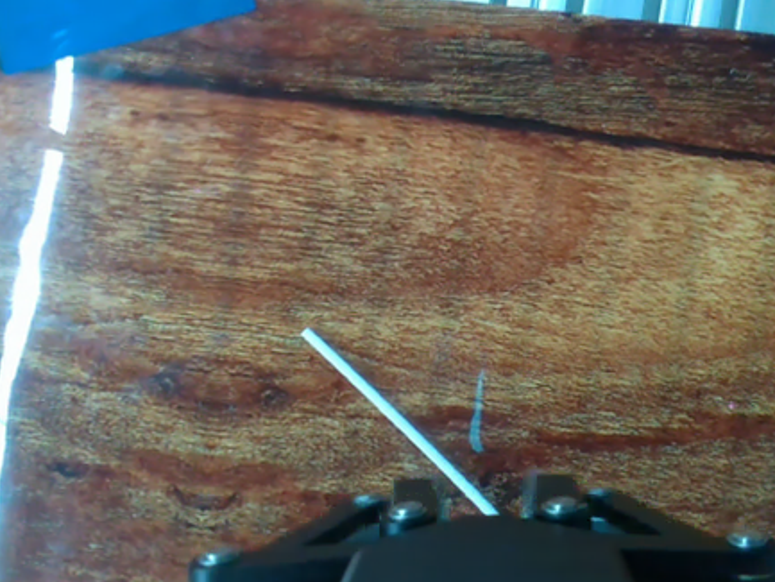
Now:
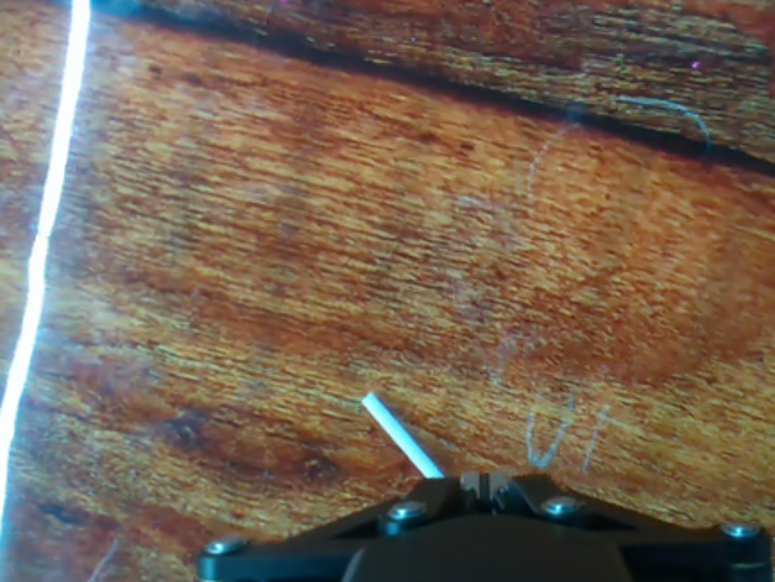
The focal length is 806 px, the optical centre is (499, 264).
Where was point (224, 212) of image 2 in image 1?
[189, 208]
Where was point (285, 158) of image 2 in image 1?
[232, 164]
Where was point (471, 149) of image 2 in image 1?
[364, 142]
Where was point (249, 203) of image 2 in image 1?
[207, 199]
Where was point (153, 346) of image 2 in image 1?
[137, 317]
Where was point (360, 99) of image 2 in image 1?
[282, 116]
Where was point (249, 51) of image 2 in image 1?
[202, 93]
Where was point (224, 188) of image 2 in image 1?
[188, 191]
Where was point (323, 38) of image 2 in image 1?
[253, 79]
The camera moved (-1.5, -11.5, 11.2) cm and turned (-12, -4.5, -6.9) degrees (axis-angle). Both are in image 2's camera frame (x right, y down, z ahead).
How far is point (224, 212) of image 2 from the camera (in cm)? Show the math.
Match in image 1: (189, 208)
Lens distortion: small
Corrected for the turn = (189, 208) rotated by (12, 4.5, 6.9) degrees = (268, 3)
Shift in y = 3 − 212 = -209 px
Pixels from centre = 3 − 264 = -261 px
Depth = (focal length × move down − pixels from centre × move ahead) ÷ shift = (806 × (-11.5) − (-261) × 11.2) ÷ (-209) = (-9269 − (-2923.2)) ÷ (-209) = -6345.8 ÷ (-209) = 30.4 cm
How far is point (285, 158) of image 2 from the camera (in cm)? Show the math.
Match in image 1: (232, 164)
Lens distortion: small
Corrected for the turn = (232, 164) rotated by (12, 4.5, 6.9) degrees = (313, -39)
Shift in y = -39 − 158 = -197 px
Pixels from centre = -39 − 264 = -303 px
Depth = (focal length × move down − pixels from centre × move ahead) ÷ shift = (806 × (-11.5) − (-303) × 11.2) ÷ (-197) = (-9269 − (-3393.6)) ÷ (-197) = -5875.4 ÷ (-197) = 29.8 cm
